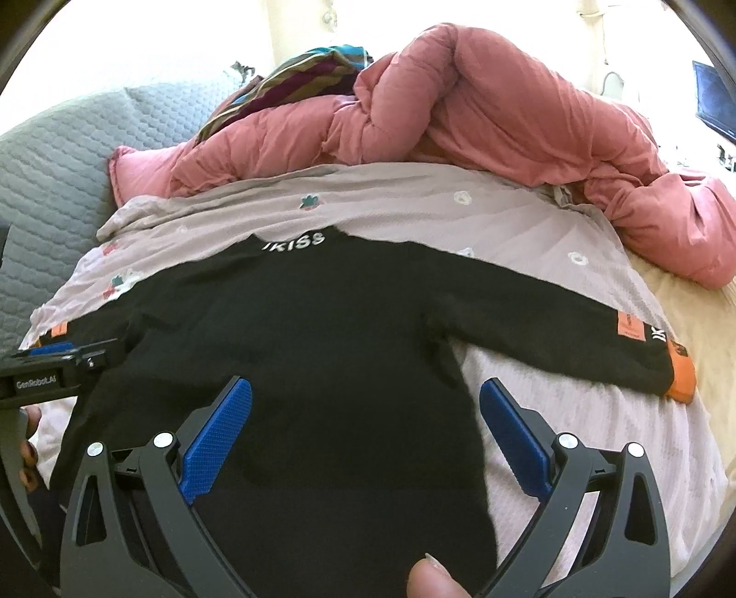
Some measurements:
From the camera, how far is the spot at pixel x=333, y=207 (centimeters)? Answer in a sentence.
It's 48.0 cm away.
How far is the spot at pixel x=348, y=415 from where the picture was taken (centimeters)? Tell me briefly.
19.2 cm from the camera.
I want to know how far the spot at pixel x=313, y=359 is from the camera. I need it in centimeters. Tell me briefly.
24.3 cm from the camera.
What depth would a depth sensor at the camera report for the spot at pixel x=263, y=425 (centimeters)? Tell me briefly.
18.7 cm or so.
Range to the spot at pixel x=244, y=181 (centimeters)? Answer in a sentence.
Its depth is about 56.1 cm.
